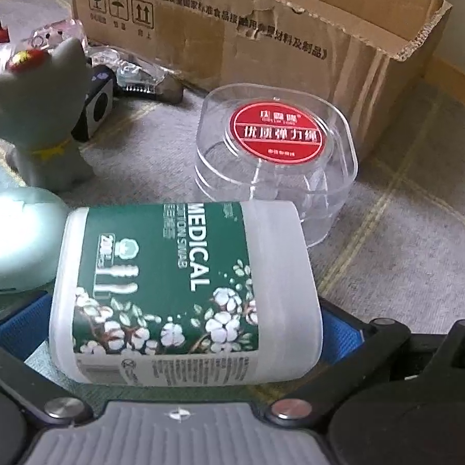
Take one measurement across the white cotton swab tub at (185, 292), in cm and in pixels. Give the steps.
Real size ≈ 6.2 cm
Edges: (181, 203), (187, 387)
Size in the image = √((187 - 181)² + (387 - 203)²) = 184 px
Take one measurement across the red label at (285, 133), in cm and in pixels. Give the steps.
Real size ≈ 4.5 cm
Edges: (228, 121), (326, 143)
Size in the image = √((326 - 228)² + (143 - 121)²) = 100 px
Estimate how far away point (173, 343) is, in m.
0.10
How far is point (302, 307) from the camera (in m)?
0.11
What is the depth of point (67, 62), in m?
0.16
